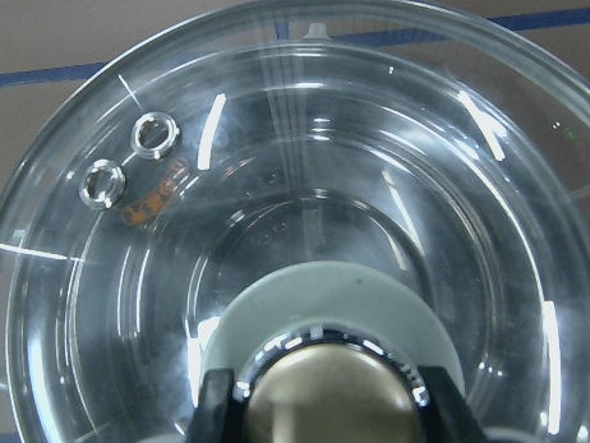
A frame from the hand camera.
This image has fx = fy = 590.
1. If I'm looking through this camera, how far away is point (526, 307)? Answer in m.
0.249 m
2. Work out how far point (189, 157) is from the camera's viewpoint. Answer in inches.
9.6 in
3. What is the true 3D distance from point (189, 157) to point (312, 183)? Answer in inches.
2.3 in
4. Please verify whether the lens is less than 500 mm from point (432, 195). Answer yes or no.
yes
